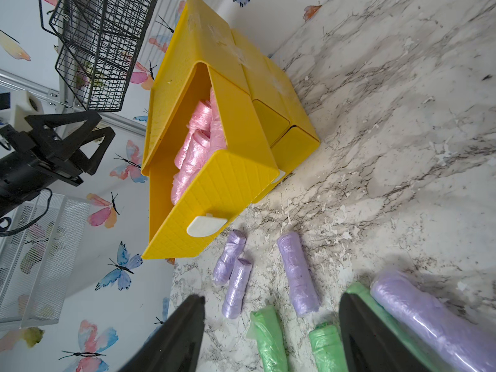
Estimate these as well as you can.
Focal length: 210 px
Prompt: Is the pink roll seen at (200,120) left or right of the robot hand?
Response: left

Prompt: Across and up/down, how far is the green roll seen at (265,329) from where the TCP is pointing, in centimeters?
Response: 0.2 left, 23.1 down

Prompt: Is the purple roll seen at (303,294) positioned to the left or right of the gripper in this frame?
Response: right

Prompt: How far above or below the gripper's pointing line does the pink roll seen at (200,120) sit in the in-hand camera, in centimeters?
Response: 3.7 up

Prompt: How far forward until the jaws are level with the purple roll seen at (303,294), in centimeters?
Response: 13.5

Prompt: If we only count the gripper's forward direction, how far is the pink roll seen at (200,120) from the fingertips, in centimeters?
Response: 22.6

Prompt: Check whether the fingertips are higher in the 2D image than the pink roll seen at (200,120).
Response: no

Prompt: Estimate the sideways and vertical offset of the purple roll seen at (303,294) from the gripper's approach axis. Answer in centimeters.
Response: 4.9 right, 16.2 down

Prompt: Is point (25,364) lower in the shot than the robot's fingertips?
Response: yes

